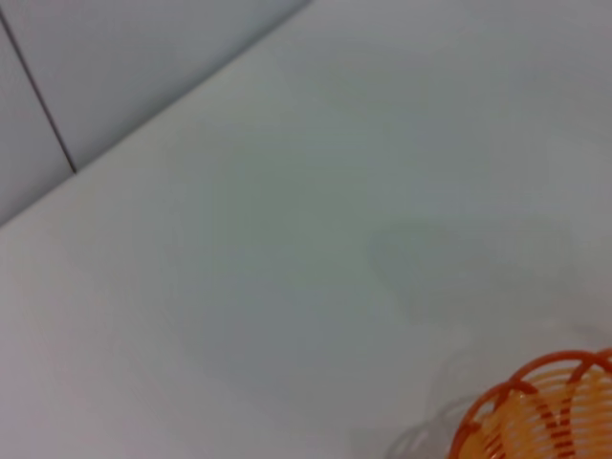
Along the viewing direction, how far away is the basket at <545, 411>?
Somewhere near 23.2 cm.
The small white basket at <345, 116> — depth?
I can't spot any small white basket.
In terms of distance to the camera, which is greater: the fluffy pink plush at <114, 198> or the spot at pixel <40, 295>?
The camera can't see the fluffy pink plush from here.
